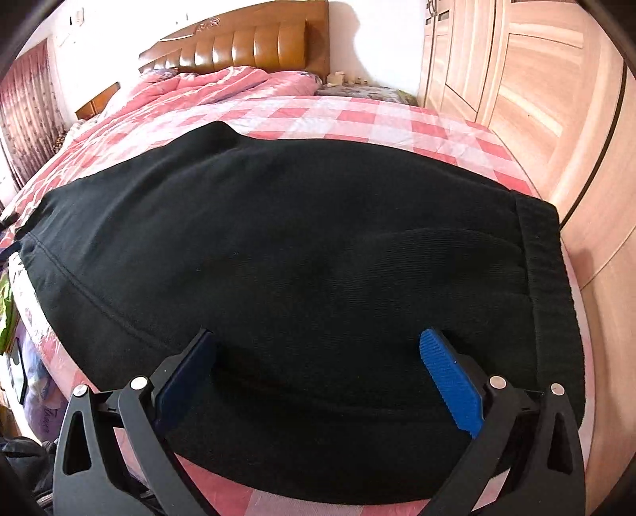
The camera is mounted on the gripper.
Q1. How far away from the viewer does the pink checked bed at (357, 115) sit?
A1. 34.1 cm

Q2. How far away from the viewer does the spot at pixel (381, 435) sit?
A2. 8.4 cm

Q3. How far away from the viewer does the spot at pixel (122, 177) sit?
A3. 24.1 cm

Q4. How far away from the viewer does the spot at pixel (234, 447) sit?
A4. 8.2 cm

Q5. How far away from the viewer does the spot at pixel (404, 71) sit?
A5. 119.7 cm

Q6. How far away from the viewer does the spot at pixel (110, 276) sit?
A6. 14.5 cm

